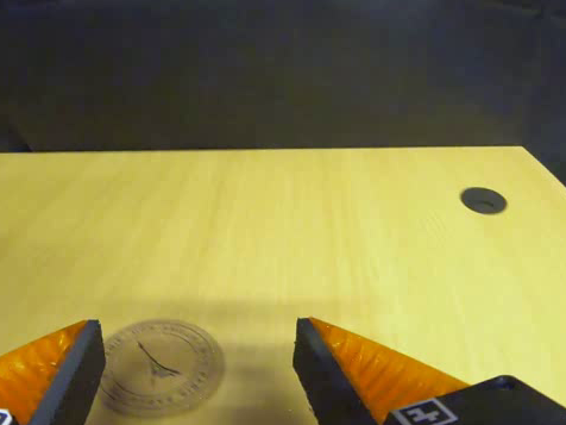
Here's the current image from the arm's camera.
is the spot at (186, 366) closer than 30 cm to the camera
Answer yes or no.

yes

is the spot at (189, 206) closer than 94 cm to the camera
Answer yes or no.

yes

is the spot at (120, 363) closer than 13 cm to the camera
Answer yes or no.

no

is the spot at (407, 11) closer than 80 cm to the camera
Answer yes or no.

yes

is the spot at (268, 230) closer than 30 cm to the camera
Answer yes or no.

no

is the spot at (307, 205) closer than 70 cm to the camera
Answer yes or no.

yes

